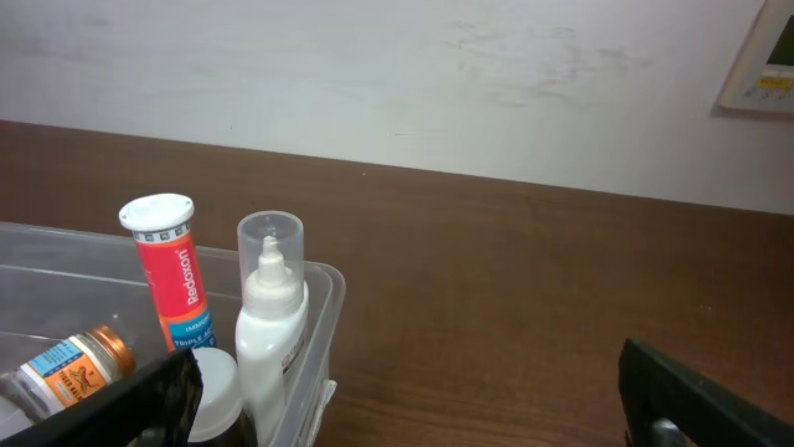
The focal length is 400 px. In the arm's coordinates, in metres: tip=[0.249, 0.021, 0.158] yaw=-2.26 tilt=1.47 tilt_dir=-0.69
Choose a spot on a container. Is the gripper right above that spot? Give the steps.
Container: at (72, 271)
Where the gripper would land: below the image
Gap right in the image: about -0.210 m
Gap up in the image: about 0.146 m
Image right, in the arm's axes = (cos(yaw), sin(yaw)) = (cos(-2.26), sin(-2.26)) = (-0.636, -0.772)
Image up, in the arm's axes = (-sin(yaw), cos(yaw)) = (0.772, -0.636)
Move = gap right * image right + gap up * image up = -0.210 * (-0.636, -0.772) + 0.146 * (0.772, -0.636) = (0.246, 0.069) m
New position = tip + move = (0.249, 0.021) + (0.246, 0.069) = (0.495, 0.090) m
Length of the move = sqrt(0.246^2 + 0.069^2) = 0.255 m
Lined up (within 0.02 m)? 0.255 >= 0.02, so no
